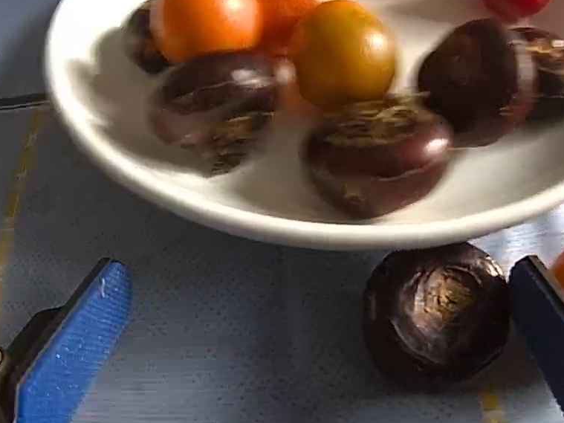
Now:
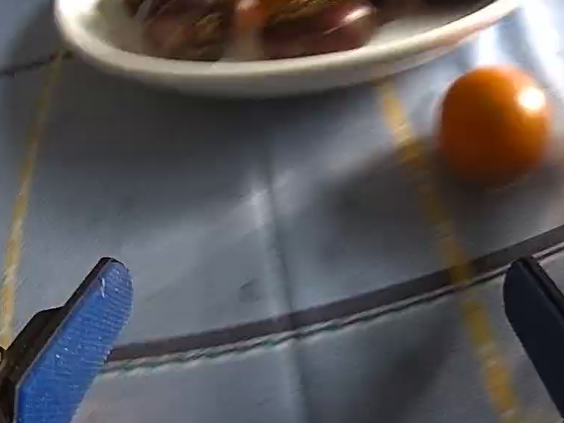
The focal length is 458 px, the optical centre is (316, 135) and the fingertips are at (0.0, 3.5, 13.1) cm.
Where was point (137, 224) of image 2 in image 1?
[129, 363]
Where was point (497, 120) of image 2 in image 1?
out of view
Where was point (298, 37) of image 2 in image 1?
[355, 176]
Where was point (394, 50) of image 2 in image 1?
[479, 210]
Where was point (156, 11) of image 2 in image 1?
[172, 98]
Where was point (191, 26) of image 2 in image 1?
[215, 126]
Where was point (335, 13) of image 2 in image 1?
[407, 149]
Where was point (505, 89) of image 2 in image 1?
out of view
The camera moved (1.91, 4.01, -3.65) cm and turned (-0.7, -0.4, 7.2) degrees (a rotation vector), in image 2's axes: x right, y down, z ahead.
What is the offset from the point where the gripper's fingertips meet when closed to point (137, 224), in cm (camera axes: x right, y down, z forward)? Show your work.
Match in image 1: (129, 363)
Lens distortion: too large to triangulate
Depth ≈ 15.2 cm
Right of the camera ≈ -6.4 cm
Down from the camera ≈ 3.2 cm
From the fingertips = (right, down, depth) − fingertips = (-6.4, 3.2, 15.2) − (0.0, 3.5, 13.1) = (-6.4, -0.3, 2.1) cm
Is that point where the fingertips would close? no
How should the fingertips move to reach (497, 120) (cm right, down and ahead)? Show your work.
Match in image 1: out of view, so can't triangulate
Depth ≈ 12.8 cm
Right of the camera ≈ 5.3 cm
Down from the camera ≈ -0.4 cm
From the fingertips = (right, down, depth) − fingertips = (5.3, -0.4, 12.8) − (0.0, 3.5, 13.1) = (5.3, -3.9, -0.3) cm
Is that point where the fingertips would close? no
